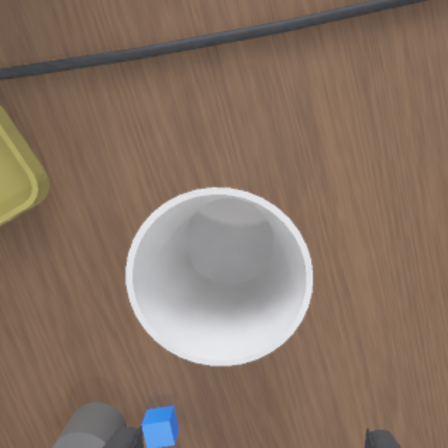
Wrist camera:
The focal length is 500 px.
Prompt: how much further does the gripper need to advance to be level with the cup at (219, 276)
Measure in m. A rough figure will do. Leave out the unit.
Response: 0.18

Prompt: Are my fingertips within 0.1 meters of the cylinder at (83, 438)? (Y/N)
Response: N

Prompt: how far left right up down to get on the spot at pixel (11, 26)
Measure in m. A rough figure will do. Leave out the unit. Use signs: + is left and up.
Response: [+0.14, +0.14]

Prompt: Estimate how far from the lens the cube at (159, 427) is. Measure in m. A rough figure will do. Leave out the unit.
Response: 0.34

